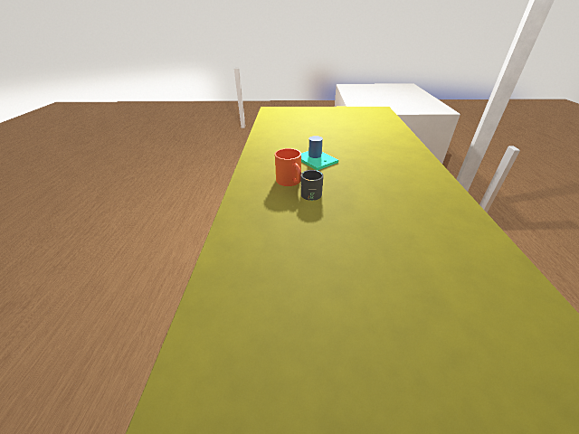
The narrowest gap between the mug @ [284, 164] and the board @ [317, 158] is 62 mm.
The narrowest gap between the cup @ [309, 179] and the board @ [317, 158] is 103 mm.
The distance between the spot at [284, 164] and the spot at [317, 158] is 183 mm.
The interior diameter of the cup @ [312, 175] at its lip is 47 mm.
